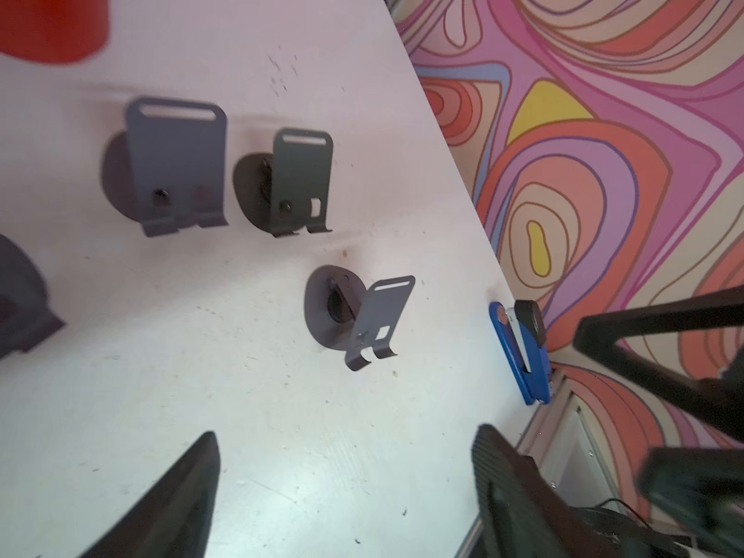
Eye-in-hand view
end effector tip to the red cup distance: 0.312 meters
